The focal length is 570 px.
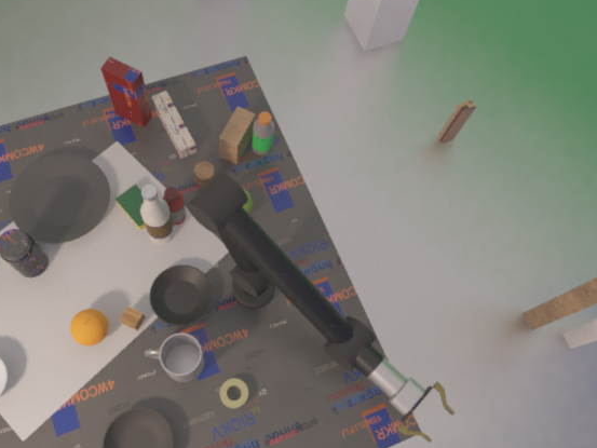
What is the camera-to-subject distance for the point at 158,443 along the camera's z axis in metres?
1.152

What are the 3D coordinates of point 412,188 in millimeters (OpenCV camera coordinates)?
(439, -137, 2205)

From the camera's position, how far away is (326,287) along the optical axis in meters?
1.325

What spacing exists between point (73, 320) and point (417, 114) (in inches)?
64.62

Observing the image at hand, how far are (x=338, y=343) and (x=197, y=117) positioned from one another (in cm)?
69.8

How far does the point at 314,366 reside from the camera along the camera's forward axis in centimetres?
125.3

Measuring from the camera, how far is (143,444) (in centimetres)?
114.7

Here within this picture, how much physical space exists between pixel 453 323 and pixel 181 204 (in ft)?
3.850

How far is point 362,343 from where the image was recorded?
3.779 ft

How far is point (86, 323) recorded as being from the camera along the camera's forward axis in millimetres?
1158

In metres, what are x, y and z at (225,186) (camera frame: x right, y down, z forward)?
(-0.129, -0.066, 0.985)

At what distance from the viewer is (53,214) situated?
1.311 meters

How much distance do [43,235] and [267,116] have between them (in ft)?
1.925

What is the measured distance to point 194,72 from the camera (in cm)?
151.0

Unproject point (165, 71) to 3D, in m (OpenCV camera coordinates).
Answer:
(-0.541, -0.619, 2.282)

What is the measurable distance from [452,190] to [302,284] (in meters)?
1.305

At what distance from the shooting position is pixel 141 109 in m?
1.365
